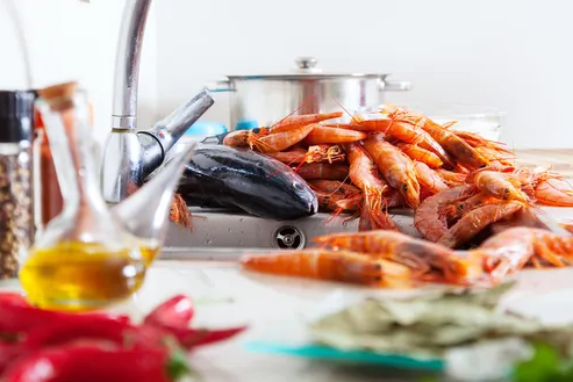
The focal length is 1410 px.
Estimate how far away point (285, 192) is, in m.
1.431
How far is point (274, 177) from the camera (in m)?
1.440
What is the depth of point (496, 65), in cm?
291.2
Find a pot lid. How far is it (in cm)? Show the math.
Location: (308, 72)
Opposite edges: (227, 76), (387, 73)
Size in pixels = sqrt((387 - 227)**2 + (76 - 73)**2) = 160 px
Physical size ~ 26.4 cm
Depth = focal length * physical size / size in pixels = 1410 * 26.4 / 160 = 232.7 cm
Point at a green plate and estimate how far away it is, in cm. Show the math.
Location: (349, 357)
Opposite edges: (246, 345), (442, 366)
Size in pixels = sqrt((442 - 246)**2 + (366 - 345)**2) = 197 px
Physical size ~ 11.9 cm
Depth = focal length * physical size / size in pixels = 1410 * 11.9 / 197 = 85.2 cm
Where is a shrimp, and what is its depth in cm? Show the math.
Location: (331, 268)
Opposite edges: (243, 259), (413, 278)
Size in pixels = sqrt((413 - 243)**2 + (278 - 259)**2) = 171 px
Physical size ~ 13.5 cm
Depth = focal length * physical size / size in pixels = 1410 * 13.5 / 171 = 111.3 cm
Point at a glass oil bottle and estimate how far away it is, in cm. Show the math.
Location: (83, 222)
Opposite edges: (64, 85), (87, 308)
Size in pixels = sqrt((87 - 64)**2 + (308 - 85)**2) = 224 px
Physical size ~ 15.7 cm
Depth = focal length * physical size / size in pixels = 1410 * 15.7 / 224 = 98.8 cm
